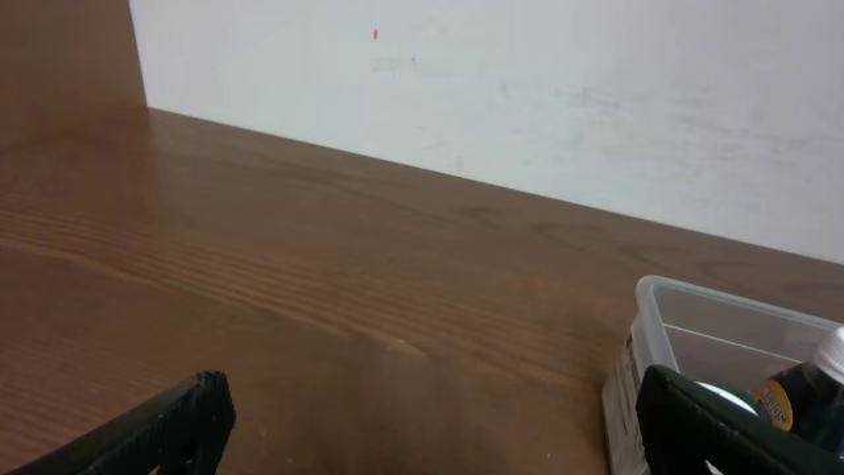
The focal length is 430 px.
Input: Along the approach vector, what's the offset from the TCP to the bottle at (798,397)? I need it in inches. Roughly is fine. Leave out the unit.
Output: 4
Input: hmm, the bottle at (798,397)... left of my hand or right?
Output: right
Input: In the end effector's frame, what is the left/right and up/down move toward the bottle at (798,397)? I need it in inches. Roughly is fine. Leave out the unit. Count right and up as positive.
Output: [8, -4]
